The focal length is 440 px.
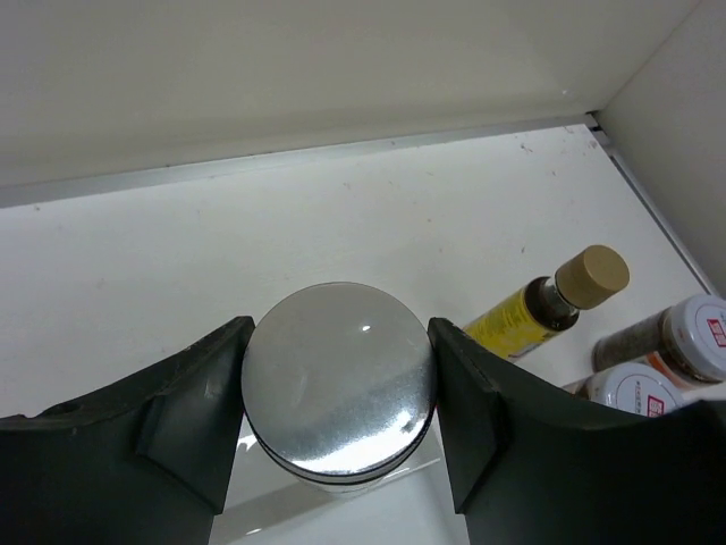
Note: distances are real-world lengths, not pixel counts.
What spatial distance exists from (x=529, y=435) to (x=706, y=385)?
13.53 inches

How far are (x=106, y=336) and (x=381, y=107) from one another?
1.037ft

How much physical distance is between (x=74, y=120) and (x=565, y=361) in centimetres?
43.8

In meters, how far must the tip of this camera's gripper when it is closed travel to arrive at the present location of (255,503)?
0.188

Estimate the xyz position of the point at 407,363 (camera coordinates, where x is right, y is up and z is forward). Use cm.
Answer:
(1.5, -2.4, 12.5)

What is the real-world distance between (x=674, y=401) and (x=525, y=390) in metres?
0.258

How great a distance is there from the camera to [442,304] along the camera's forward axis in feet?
1.236

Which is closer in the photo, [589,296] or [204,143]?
[589,296]

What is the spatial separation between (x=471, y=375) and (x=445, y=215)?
0.344 m

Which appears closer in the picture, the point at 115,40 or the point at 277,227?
the point at 115,40

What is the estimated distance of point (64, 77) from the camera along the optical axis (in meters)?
0.295

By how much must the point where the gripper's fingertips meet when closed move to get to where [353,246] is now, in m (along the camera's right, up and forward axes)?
(0.004, 0.044, 0.234)

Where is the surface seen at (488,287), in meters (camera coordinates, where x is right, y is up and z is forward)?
(0.120, -0.008, 0.395)

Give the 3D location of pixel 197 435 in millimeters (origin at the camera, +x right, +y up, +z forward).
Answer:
(-35, -35, 98)

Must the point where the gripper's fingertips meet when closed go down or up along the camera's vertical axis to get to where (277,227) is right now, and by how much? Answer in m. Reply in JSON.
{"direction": "up", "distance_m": 0.060}

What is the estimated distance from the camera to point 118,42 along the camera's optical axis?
0.938ft

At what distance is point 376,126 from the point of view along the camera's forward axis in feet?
1.501

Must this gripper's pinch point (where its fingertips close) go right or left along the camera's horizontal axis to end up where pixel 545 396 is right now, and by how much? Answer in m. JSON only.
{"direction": "right", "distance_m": 0.039}

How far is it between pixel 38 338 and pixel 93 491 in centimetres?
29.3

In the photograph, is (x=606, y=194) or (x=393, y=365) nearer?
(x=393, y=365)

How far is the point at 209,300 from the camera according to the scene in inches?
13.14

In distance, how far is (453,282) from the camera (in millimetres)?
390

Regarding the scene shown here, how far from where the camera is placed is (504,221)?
43.5cm

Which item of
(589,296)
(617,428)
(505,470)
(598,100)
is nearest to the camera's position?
(617,428)

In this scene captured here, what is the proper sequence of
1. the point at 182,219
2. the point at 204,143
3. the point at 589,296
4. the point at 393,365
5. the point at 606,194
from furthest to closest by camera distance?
the point at 606,194 > the point at 204,143 > the point at 182,219 > the point at 589,296 > the point at 393,365

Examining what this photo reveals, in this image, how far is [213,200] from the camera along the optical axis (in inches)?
14.72

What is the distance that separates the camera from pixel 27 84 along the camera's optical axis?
291mm
